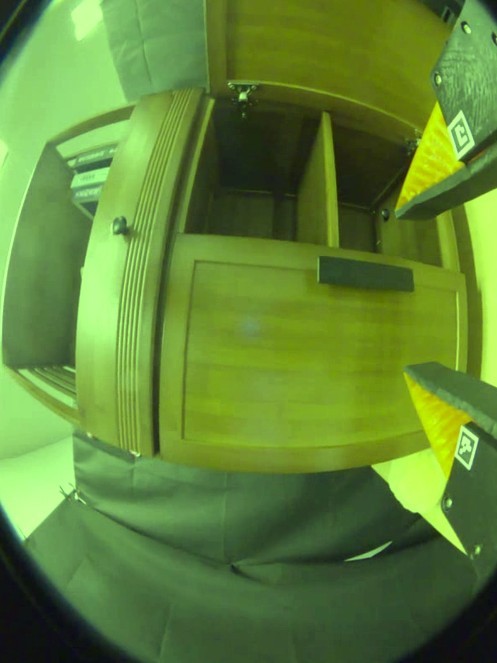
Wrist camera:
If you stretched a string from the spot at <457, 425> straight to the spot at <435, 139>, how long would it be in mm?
124 millimeters.

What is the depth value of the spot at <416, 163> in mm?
86 millimeters.

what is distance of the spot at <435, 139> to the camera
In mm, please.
65 millimeters.

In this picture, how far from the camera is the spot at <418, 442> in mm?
220 millimeters.

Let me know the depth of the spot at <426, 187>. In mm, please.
84 millimeters.

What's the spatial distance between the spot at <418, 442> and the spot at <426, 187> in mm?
260 millimeters.

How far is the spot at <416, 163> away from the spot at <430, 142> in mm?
17 millimeters.

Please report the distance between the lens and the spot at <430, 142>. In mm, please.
70 millimeters.

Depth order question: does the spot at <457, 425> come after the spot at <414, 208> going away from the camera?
No.

